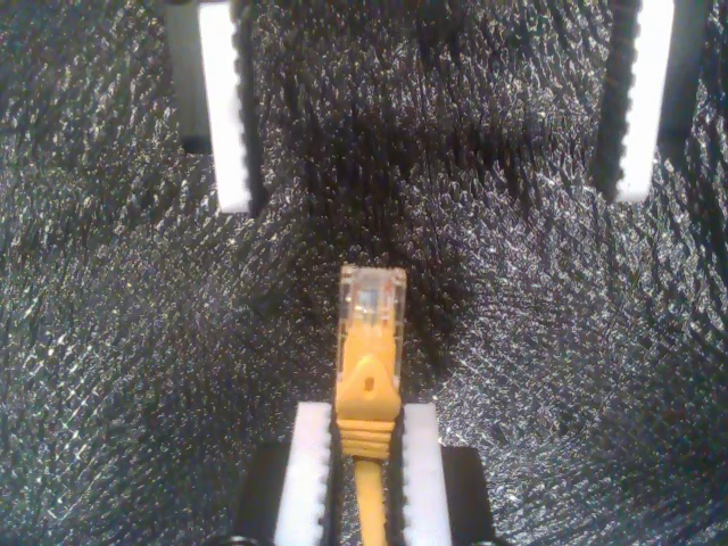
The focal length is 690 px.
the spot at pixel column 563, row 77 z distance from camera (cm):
40.5
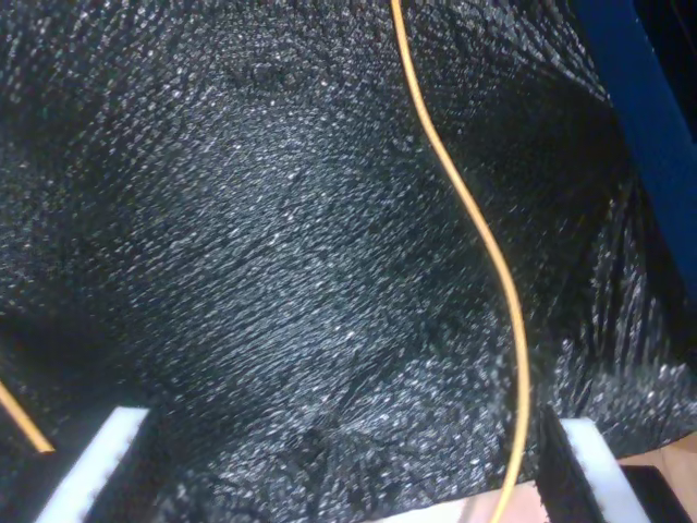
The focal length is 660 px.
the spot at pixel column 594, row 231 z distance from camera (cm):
46.5
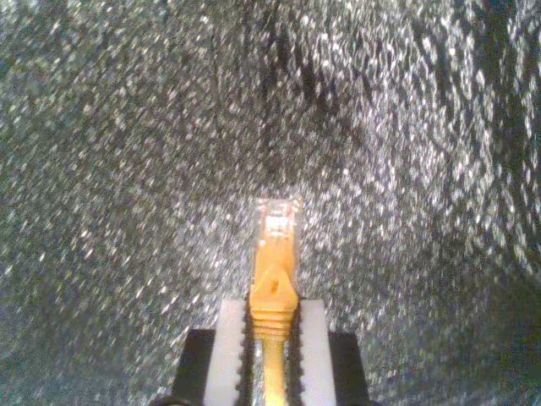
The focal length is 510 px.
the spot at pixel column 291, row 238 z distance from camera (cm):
12.8
